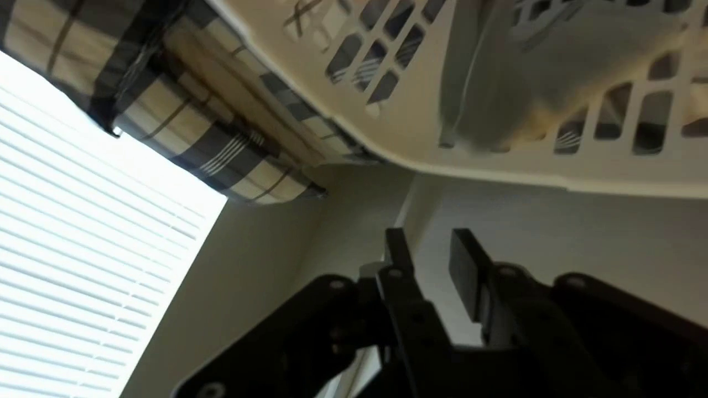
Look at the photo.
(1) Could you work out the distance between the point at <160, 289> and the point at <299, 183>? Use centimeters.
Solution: About 54.0 centimeters, straight-line.
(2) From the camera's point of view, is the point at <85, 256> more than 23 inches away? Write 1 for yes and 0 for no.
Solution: 1
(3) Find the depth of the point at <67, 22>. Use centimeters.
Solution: About 74.1 centimeters from the camera.
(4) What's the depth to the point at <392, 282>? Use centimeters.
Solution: 12.2 centimeters, roughly.
